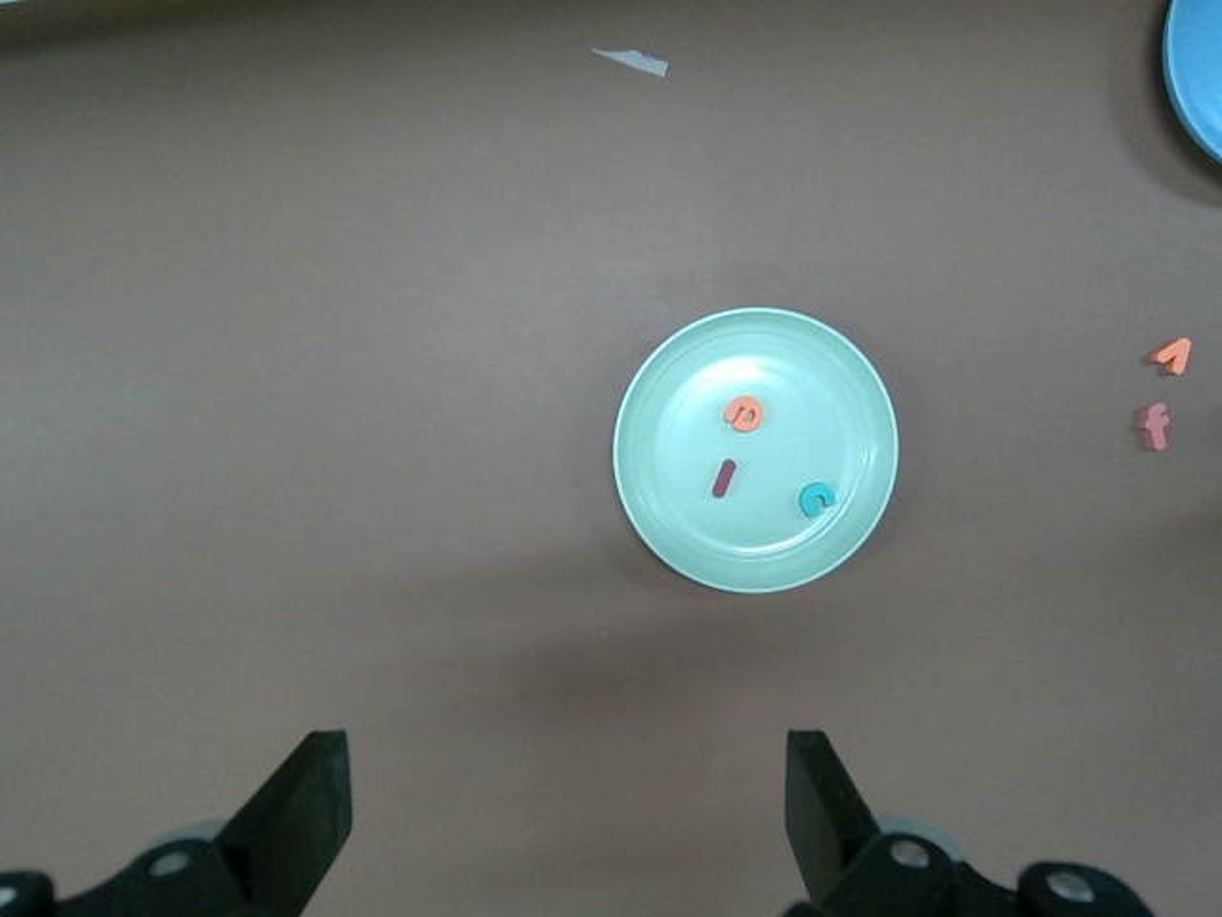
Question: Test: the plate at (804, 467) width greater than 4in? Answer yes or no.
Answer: Yes.

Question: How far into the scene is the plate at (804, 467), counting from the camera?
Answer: Around 530mm.

